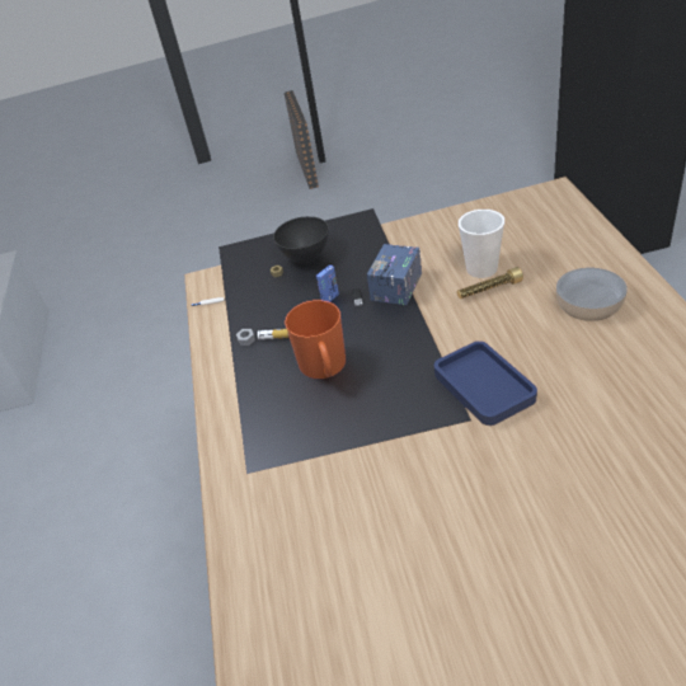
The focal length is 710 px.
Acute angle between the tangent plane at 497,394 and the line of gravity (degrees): 90 degrees
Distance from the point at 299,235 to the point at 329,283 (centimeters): 18 centimetres
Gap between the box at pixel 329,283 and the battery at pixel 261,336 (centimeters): 8 centimetres
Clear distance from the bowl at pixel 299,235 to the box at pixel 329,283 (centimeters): 8 centimetres
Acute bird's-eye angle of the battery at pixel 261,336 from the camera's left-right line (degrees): 3 degrees
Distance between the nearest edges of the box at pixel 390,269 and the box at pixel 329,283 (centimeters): 6 centimetres
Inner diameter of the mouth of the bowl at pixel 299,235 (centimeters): 10 centimetres
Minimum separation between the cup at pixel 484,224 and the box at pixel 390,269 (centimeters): 7 centimetres
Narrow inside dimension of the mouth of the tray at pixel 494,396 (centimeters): 8 centimetres
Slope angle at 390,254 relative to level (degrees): 0 degrees
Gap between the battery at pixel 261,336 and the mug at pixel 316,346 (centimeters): 4 centimetres
